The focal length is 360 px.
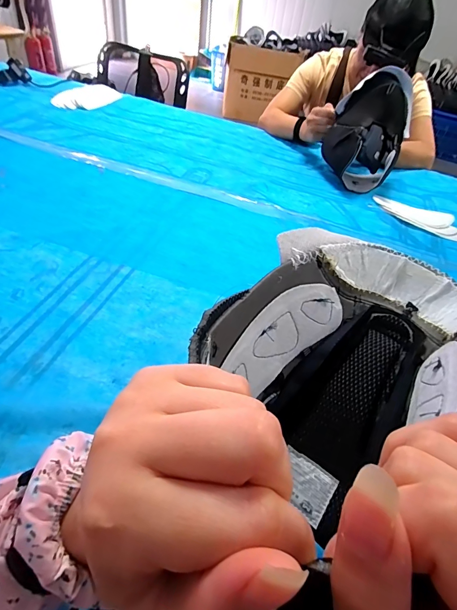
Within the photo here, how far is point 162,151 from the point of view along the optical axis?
2.947 ft

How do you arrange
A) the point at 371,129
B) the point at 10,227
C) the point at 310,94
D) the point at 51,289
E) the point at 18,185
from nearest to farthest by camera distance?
the point at 51,289 → the point at 10,227 → the point at 18,185 → the point at 371,129 → the point at 310,94

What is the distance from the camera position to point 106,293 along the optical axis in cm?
52.9

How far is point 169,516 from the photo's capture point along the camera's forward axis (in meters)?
0.093

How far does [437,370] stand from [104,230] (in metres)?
0.567

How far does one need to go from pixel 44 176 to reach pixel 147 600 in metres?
0.826

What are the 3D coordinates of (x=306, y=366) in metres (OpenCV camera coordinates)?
(0.059, 0.047, 0.273)

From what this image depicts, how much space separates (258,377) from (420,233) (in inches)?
26.82

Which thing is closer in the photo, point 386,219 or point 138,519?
point 138,519

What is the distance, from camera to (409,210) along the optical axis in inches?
31.67

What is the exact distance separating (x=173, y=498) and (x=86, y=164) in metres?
0.834

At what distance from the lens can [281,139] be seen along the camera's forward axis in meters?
1.068

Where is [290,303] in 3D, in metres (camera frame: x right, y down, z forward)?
(0.044, -0.001, 0.256)

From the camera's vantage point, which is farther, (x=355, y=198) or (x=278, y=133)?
(x=278, y=133)

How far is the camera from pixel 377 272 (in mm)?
299

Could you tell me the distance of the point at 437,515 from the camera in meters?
0.085

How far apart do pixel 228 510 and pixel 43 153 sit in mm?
943

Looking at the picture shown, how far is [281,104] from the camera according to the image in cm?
112.1

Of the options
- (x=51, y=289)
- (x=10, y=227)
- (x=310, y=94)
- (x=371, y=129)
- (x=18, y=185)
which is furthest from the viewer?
(x=310, y=94)

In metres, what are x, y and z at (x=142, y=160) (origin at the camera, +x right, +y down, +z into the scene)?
(-0.204, -0.344, 0.850)

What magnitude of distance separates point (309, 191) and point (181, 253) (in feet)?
1.302

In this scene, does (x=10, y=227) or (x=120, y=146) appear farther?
(x=120, y=146)

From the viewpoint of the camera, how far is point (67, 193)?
2.328 feet
